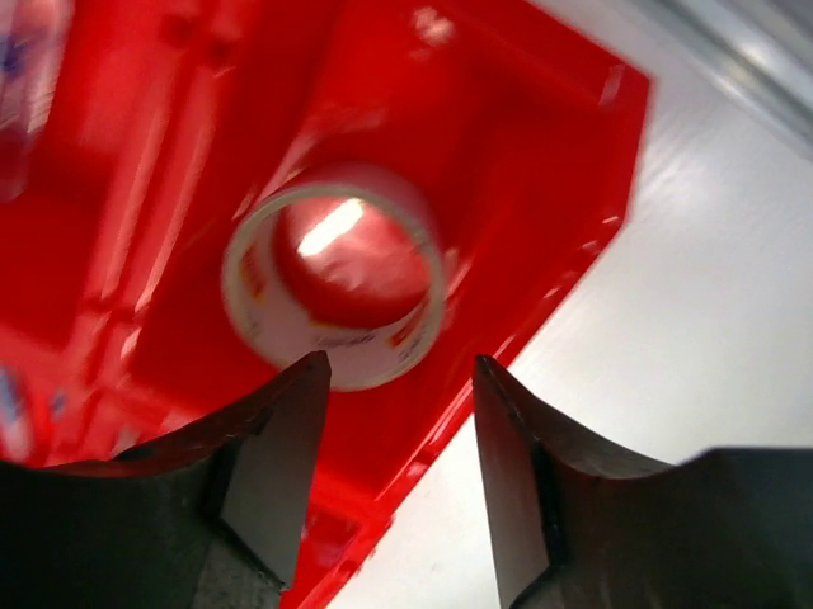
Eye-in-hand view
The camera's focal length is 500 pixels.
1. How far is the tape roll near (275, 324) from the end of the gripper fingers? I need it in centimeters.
8.5
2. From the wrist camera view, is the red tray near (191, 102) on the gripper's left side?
yes
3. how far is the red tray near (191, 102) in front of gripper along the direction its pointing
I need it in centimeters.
4.0
